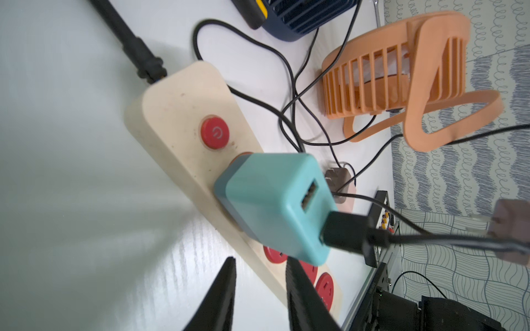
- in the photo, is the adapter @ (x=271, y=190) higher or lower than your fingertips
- higher
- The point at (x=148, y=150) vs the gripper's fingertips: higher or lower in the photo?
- higher
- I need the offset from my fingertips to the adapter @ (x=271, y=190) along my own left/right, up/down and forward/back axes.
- 0.1 inches right; 2.0 inches up; 0.4 inches back
